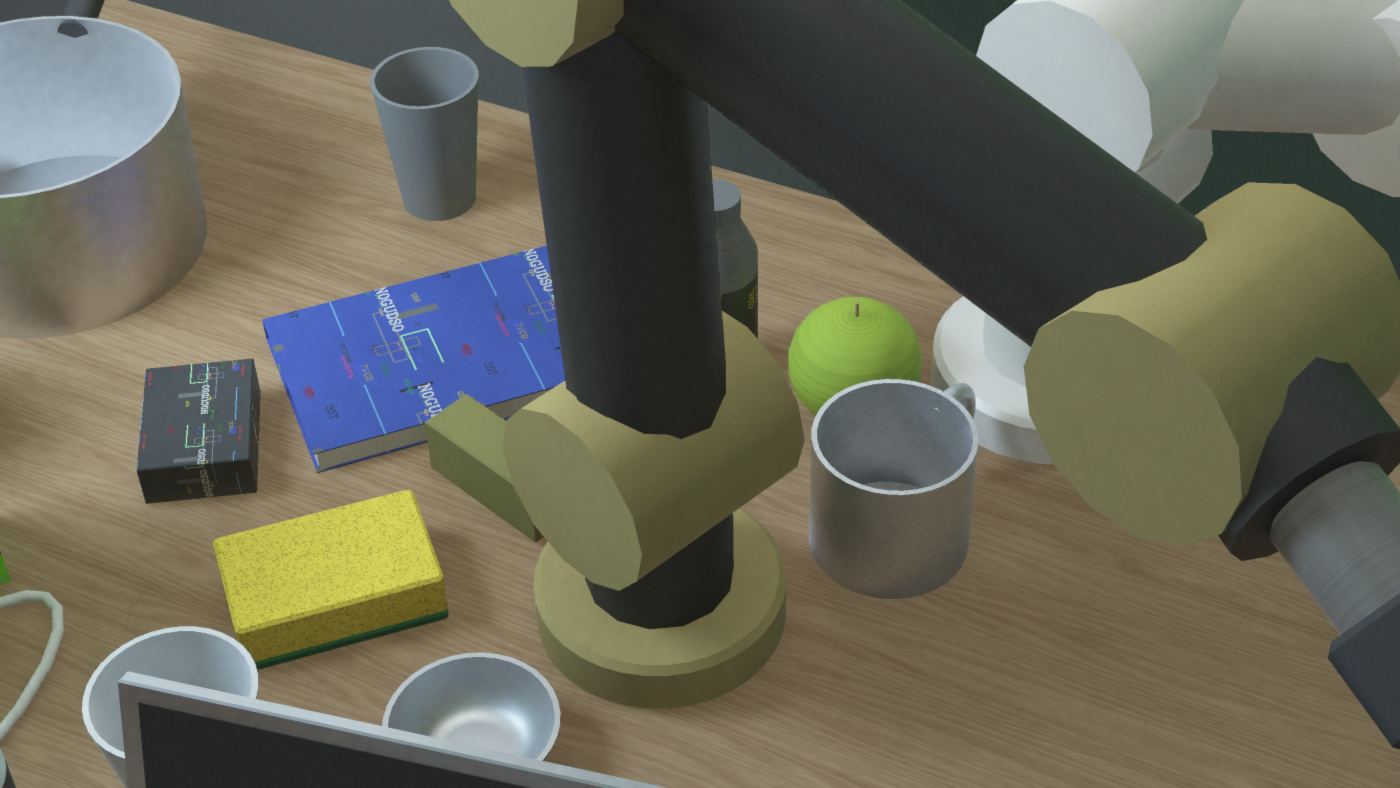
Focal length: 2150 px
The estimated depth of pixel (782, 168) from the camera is 2598mm.
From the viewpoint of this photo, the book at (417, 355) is 1334mm away.
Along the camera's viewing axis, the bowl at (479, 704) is 1144mm out.
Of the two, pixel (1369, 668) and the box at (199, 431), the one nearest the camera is pixel (1369, 668).
